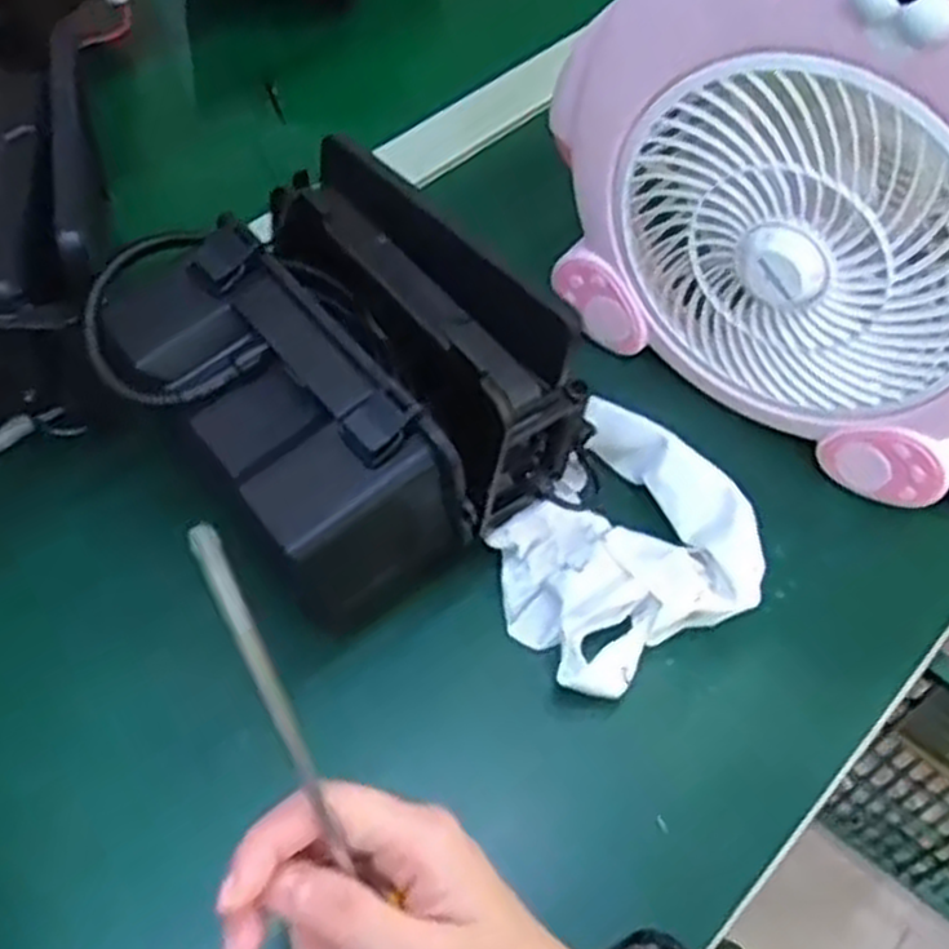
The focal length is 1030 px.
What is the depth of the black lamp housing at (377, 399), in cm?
48.3
